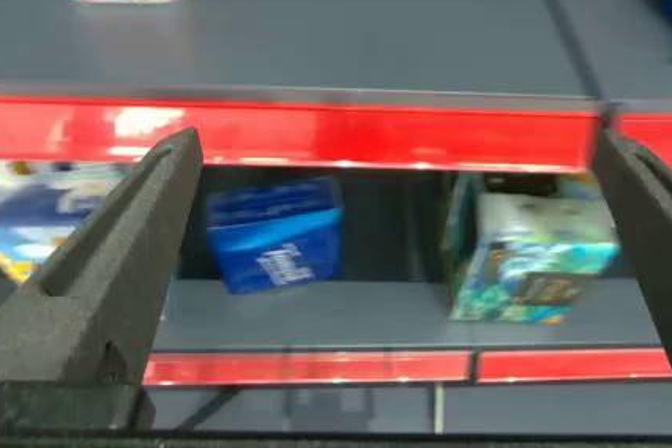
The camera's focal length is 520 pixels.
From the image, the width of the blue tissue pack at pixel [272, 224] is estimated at 142 millimeters.
